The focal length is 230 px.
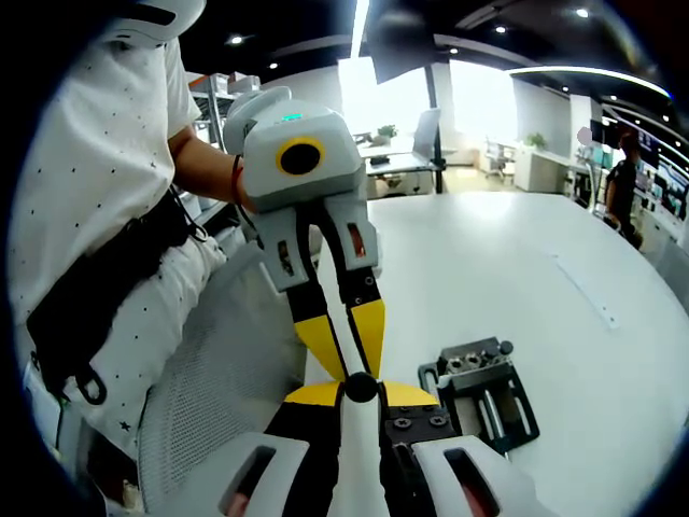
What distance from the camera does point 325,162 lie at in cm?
12.5

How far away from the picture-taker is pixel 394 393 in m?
0.091

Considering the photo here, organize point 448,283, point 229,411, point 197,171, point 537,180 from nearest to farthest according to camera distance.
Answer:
1. point 229,411
2. point 197,171
3. point 448,283
4. point 537,180

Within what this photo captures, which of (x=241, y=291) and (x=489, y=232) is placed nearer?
(x=241, y=291)

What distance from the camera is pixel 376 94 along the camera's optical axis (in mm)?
3110

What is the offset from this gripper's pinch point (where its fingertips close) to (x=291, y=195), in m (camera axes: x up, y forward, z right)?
(0.113, 0.018, -0.046)

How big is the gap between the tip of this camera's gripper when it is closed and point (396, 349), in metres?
0.207

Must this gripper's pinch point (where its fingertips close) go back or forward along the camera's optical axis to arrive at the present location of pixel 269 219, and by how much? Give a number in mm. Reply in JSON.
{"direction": "forward", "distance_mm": 28}

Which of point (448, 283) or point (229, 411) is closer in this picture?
point (229, 411)

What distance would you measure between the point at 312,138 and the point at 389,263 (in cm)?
39.6

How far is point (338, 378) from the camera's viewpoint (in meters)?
0.130

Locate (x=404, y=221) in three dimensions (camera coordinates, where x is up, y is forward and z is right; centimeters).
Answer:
(14.9, 64.3, 14.6)

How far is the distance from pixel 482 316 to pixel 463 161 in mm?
4489

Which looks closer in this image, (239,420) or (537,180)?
(239,420)

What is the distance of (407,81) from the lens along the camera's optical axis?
2864 mm

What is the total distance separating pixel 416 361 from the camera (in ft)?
0.969

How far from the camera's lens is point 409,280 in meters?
0.434

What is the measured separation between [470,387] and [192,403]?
311 mm

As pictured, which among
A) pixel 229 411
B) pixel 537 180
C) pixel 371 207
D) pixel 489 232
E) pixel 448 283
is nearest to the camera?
pixel 229 411

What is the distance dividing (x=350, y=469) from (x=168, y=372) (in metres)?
0.228

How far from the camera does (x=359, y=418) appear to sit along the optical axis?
242mm

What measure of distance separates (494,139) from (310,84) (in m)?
3.487

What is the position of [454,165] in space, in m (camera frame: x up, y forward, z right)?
(2.131, 3.877, 1.997)

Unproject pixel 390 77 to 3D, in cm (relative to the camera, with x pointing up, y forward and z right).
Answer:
(91.3, 76.8, 16.8)

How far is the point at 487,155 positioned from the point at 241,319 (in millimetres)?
4276

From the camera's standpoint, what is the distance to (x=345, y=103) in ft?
10.784

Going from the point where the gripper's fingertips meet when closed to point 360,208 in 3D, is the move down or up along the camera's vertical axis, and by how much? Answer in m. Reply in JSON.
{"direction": "up", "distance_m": 0.108}
